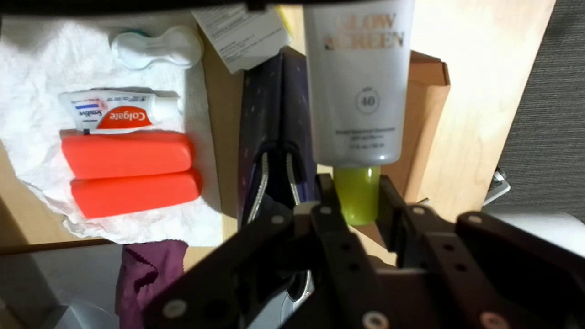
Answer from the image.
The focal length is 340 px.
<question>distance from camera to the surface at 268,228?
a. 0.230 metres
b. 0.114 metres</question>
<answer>b</answer>
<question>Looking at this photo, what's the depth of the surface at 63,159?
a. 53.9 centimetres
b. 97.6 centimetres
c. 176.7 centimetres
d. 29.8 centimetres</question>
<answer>d</answer>
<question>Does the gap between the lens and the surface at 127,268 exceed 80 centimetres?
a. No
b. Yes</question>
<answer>a</answer>
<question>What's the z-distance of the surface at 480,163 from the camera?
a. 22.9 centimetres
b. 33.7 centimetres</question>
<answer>b</answer>
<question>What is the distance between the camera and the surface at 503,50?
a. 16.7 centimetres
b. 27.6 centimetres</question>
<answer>b</answer>
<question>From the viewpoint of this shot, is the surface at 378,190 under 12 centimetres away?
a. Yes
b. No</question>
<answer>b</answer>
